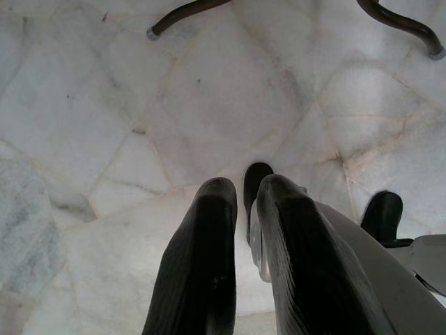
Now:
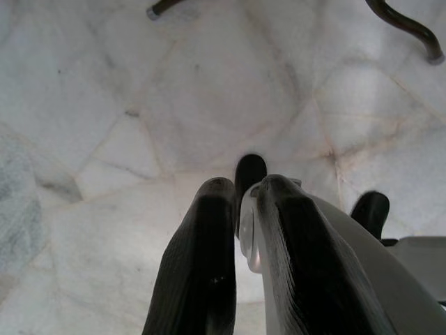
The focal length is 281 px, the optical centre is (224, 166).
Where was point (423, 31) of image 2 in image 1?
[420, 28]
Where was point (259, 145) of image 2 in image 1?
[265, 153]
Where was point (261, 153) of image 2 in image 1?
[268, 160]
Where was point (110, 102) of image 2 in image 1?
[117, 121]
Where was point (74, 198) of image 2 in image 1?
[88, 217]
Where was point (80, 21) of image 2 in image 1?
[85, 48]
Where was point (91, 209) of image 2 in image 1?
[105, 227]
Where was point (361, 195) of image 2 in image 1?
[372, 196]
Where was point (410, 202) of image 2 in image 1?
[424, 200]
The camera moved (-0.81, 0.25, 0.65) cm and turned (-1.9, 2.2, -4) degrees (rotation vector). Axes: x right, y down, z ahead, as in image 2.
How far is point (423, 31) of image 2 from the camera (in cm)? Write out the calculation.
In image 1: (420, 28)
Lens distortion: small
With the camera's turn undone = (420, 28) rotated by (1.9, -2.2, 4) degrees = (417, 34)
Shift in x = 417 - 423 = -6 px, too small to triangulate
Depth ≈ 53.2 cm
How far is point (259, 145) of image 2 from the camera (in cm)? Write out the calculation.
In image 1: (265, 153)
Lens distortion: small
With the camera's turn undone = (265, 153) rotated by (1.9, -2.2, 4) degrees = (255, 146)
Shift in x = 255 - 259 = -4 px, too small to triangulate
Depth ≈ 64.9 cm
